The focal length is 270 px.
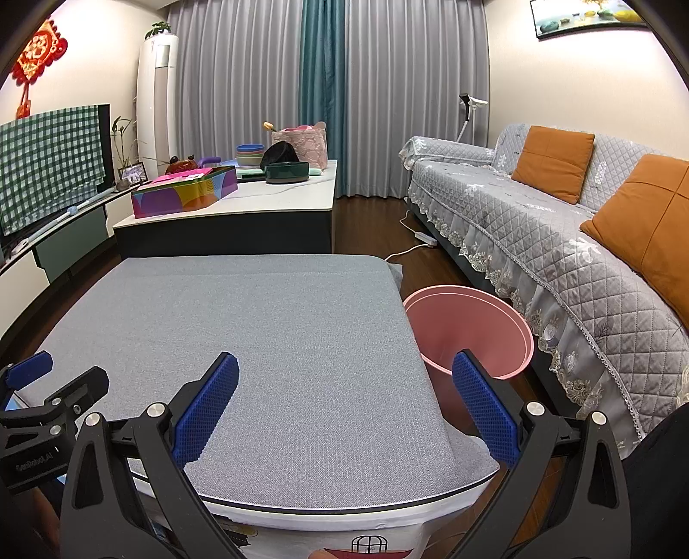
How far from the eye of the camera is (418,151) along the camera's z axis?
1.610m

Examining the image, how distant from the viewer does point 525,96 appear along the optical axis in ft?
4.054

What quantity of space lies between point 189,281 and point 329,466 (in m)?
0.416

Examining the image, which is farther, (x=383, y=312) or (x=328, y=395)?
(x=383, y=312)

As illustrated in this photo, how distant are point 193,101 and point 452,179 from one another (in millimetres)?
2333

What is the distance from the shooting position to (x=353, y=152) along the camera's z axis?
2.115 meters

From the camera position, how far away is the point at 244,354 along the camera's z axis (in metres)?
0.307

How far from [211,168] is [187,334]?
48.2cm

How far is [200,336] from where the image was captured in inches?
12.88

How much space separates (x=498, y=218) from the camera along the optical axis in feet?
2.369

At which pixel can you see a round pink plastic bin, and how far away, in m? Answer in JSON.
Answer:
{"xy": [470, 331], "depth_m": 0.525}

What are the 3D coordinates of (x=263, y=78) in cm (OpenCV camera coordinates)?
(-70.2, -177.1, 170.4)

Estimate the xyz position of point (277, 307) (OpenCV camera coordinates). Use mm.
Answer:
(-102, 38, 394)

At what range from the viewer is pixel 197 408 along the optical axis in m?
0.070

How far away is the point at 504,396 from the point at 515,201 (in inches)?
32.36

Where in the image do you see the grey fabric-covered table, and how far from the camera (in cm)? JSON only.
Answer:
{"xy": [259, 327], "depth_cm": 35.4}

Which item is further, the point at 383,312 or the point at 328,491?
the point at 383,312

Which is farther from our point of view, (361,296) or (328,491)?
(361,296)

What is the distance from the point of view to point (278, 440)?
212 mm
